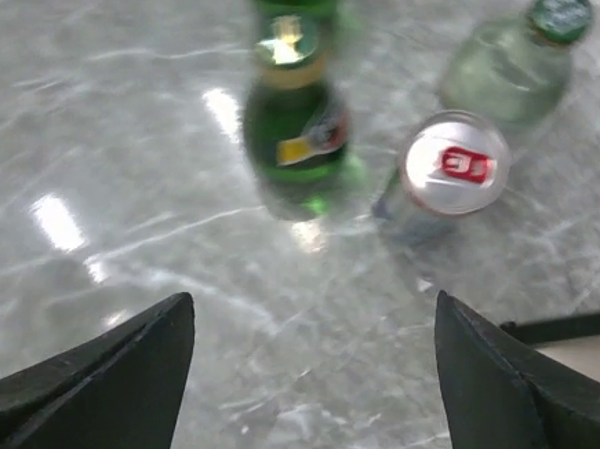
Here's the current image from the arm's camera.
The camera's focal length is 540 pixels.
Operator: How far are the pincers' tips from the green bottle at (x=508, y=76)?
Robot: From the fingertips, the distance to the green bottle at (x=508, y=76) comes to 0.182 m.
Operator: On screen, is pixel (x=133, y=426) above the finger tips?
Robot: No.
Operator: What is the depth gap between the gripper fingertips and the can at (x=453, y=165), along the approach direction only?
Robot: The forward distance from the fingertips along the gripper's pointing direction to the can at (x=453, y=165) is 0.113 m.
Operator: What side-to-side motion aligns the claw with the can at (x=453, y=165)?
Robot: Relative to the jaws, the side-to-side position of the can at (x=453, y=165) is 0.063 m to the right.
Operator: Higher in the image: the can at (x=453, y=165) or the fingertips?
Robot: In the image, the can at (x=453, y=165) appears higher than the fingertips.
